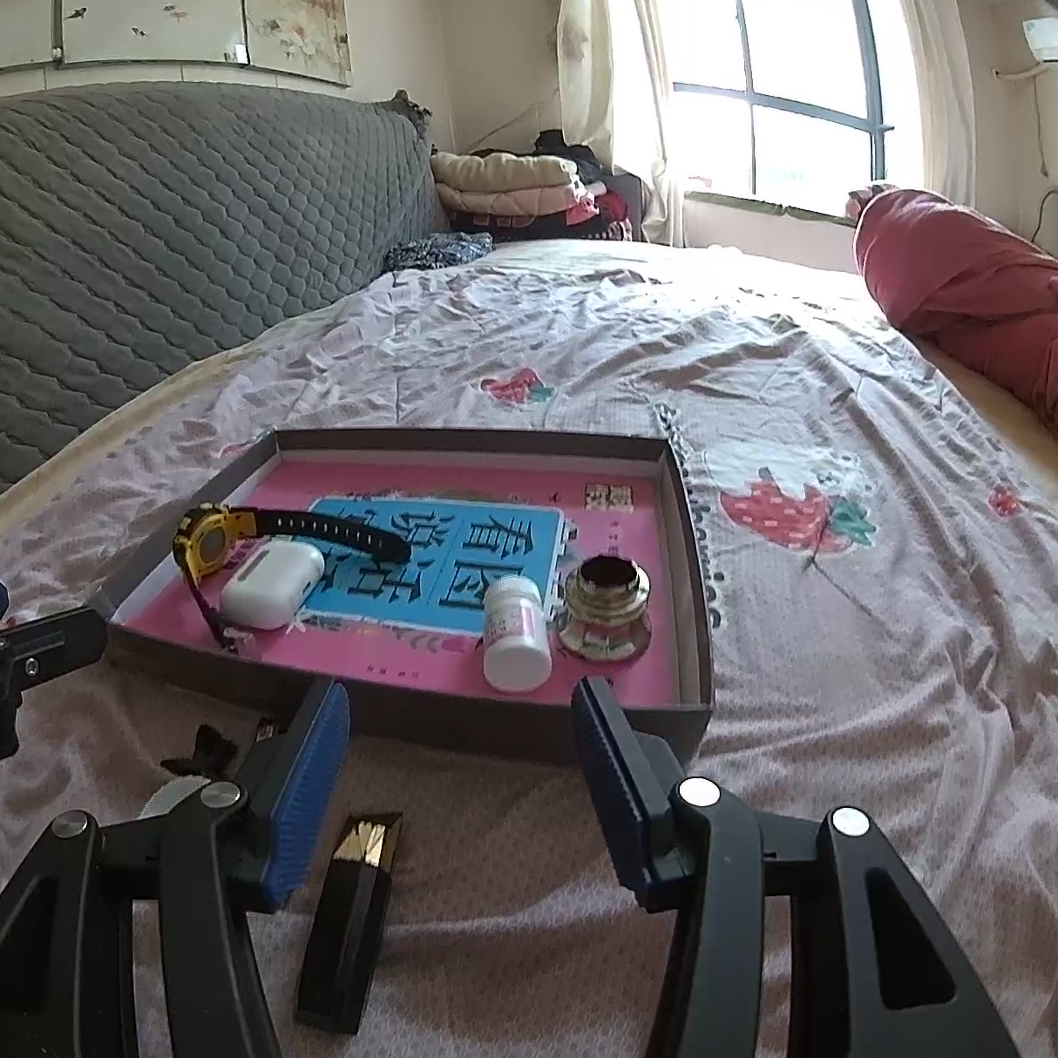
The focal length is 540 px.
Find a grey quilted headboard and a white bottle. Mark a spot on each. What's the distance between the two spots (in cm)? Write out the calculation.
Grey quilted headboard: at (78, 214), depth ≈ 48.0 cm
White bottle: at (514, 620), depth ≈ 21.0 cm
Gap across the image ≈ 73.4 cm
Depth gap = 48.0 - 21.0 = 27.0 cm
Total distance = √(gap across the image² + depth gap²) = √(73.4² + 27.0²) = 78.2 cm
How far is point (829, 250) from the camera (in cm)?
192.0
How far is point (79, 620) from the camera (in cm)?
13.8
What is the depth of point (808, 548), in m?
0.276
